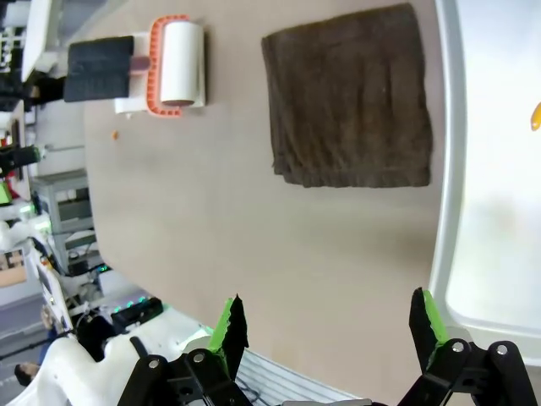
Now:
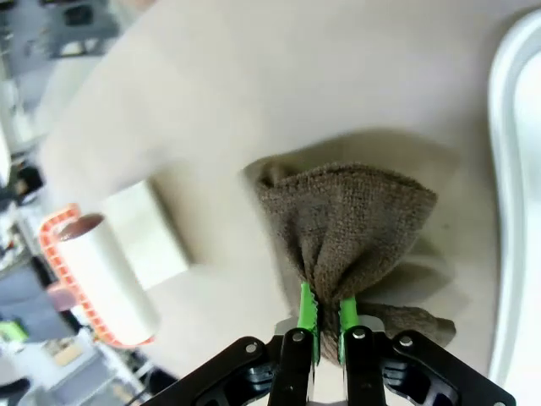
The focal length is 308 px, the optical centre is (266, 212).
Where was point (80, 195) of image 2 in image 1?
hidden
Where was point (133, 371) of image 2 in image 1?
[68, 308]
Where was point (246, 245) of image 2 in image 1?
[263, 74]
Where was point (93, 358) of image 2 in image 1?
[34, 295]
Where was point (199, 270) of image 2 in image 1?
[210, 107]
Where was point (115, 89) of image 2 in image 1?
out of view
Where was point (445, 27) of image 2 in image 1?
out of view
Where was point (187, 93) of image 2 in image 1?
out of view
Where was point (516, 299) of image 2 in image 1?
[458, 100]
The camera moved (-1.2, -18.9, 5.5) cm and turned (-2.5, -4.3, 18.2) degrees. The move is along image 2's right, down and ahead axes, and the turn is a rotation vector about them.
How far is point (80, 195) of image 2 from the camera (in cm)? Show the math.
In image 1: hidden, so can't triangulate
Estimated depth ≈ 45.8 cm
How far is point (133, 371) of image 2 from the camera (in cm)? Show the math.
In image 1: (68, 308)
Lens distortion: too large to triangulate
Estimated depth ≈ 191.5 cm
